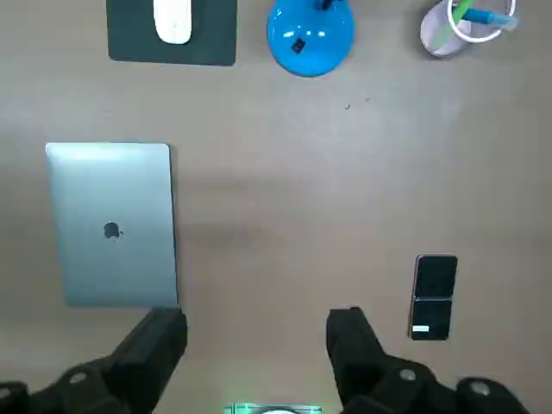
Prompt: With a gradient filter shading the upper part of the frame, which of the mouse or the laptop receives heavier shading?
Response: the mouse

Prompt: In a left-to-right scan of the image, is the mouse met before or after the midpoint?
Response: before

